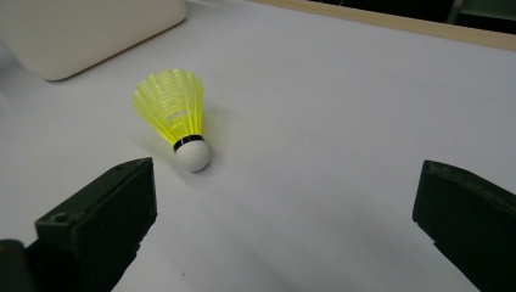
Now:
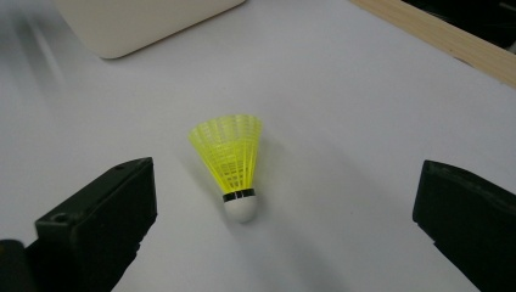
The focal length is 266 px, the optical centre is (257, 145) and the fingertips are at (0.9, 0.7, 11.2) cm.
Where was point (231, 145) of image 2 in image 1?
[173, 96]
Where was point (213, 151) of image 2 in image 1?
[156, 106]
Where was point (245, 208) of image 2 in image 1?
[195, 152]
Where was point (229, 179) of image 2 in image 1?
[175, 129]
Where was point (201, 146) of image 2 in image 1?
[144, 105]
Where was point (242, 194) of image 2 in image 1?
[189, 138]
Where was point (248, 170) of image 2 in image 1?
[194, 119]
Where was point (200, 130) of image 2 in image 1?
[140, 89]
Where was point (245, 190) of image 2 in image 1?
[192, 135]
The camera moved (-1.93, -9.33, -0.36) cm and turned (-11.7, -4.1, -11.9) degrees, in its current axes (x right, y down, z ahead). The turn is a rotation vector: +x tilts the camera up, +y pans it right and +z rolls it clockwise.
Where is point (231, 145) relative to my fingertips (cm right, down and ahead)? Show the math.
Same point in image 1: (173, 96)
Lens distortion: small
Corrected for the turn = (173, 96) rotated by (11.7, 4.1, 11.9) degrees = (207, 23)
Disparity in y = 23 - 145 = -122 px
Pixels from centre = 23 - 145 = -122 px
Depth = (focal length * move down - pixels from centre * move ahead) / disparity = (266 * (-9.33) - (-122) * (-0.36)) / (-122) = (-2481.78 - 43.92) / (-122) = -2525.7 / (-122) = 20.7 cm
Right of the camera = (x - centre x) * depth / focal length = (231 - 257) * 20.7 / 266 = -2.0 cm
Down from the camera = (y - centre y) * depth / focal length = (145 - 145) * 20.7 / 266 = 0.0 cm
From the fingertips = (right, down, depth) - fingertips = (-2.0, 0.0, 20.7) - (0.9, 0.7, 11.2) = (-2.9, -0.7, 9.5) cm
Between the fingers? no
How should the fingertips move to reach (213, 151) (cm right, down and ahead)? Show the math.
Same point in image 1: (156, 106)
Lens distortion: small
Corrected for the turn = (156, 106) rotated by (11.7, 4.1, 11.9) degrees = (188, 31)
Disparity in y = 31 - 151 = -120 px
Pixels from centre = 31 - 145 = -114 px
Depth = (focal length * move down - pixels from centre * move ahead) / disparity = (266 * (-9.33) - (-114) * (-0.36)) / (-120) = (-2481.78 - 41.04) / (-120) = -2522.82 / (-120) = 21.0 cm
Right of the camera = (x - centre x) * depth / focal length = (213 - 257) * 21.0 / 266 = -3.5 cm
Down from the camera = (y - centre y) * depth / focal length = (151 - 145) * 21.0 / 266 = 0.5 cm
From the fingertips = (right, down, depth) - fingertips = (-3.5, 0.5, 21.0) - (0.9, 0.7, 11.2) = (-4.4, -0.2, 9.8) cm
Between the fingers? no
